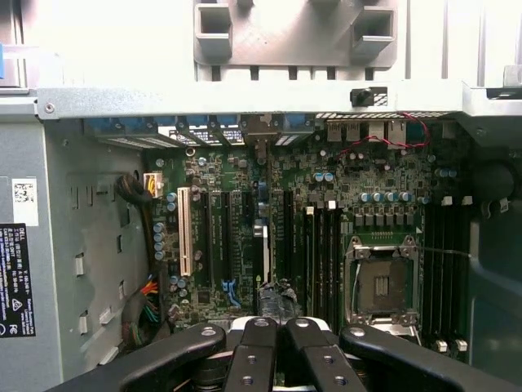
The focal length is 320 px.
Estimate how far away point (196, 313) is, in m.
0.328
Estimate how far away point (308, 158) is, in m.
0.319
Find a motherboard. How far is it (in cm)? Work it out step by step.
Location: (316, 222)
Endpoints: (155, 232), (430, 222)
Size in pixels = √((430 - 155)² + (232 - 222)²) = 275 px
True size ≈ 27.6 cm
Distance = focal length × true size / size in pixels = 320 × 27.6 / 275 = 32.1 cm
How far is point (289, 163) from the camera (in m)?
0.319
